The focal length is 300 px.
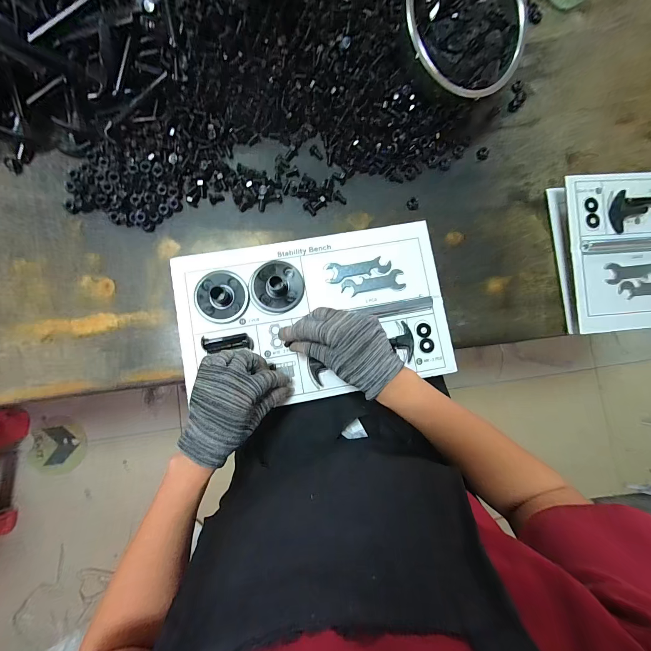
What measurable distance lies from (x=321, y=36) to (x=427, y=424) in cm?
49.9

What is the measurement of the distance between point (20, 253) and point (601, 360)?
177.9 centimetres

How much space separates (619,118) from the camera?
19.91 inches

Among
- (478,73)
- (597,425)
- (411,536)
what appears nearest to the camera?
(411,536)

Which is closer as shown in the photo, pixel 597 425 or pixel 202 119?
pixel 202 119

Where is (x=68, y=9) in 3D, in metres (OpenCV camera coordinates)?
(-0.320, -0.393, 0.373)

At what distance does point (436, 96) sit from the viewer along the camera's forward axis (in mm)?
430

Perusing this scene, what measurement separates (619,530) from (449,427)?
14.1 cm

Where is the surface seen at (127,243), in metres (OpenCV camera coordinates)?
(-0.276, -0.115, 0.418)

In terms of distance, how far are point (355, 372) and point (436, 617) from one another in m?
0.194

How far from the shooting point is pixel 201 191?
430 mm

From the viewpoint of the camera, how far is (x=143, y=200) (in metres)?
0.415

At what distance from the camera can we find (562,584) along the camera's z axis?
0.179m

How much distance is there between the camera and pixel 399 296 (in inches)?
17.04

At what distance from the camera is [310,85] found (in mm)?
417

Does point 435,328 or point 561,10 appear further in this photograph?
point 561,10

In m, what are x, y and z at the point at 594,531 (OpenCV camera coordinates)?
(0.204, 0.156, 0.228)

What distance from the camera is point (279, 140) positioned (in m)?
0.449

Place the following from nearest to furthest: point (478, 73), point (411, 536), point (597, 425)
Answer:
point (411, 536)
point (478, 73)
point (597, 425)

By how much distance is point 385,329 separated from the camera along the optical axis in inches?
16.90

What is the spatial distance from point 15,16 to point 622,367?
1891 millimetres

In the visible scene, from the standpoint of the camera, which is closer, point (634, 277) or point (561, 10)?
point (634, 277)

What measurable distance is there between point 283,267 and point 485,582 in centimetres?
37.5
